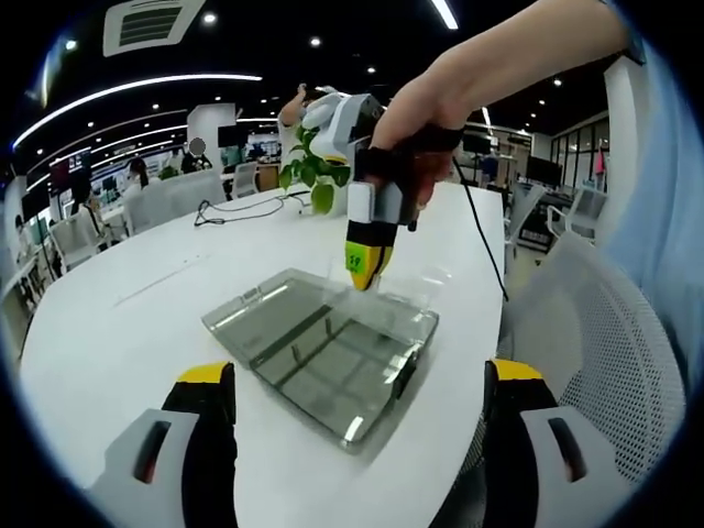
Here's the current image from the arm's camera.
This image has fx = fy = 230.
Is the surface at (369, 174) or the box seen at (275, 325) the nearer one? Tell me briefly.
the surface at (369, 174)

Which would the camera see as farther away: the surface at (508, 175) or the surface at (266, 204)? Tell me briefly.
That's the surface at (508, 175).

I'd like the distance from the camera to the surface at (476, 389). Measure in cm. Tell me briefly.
Estimated at 18.8 centimeters.

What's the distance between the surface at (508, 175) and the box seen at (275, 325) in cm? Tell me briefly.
Roughly 566.4 centimeters.

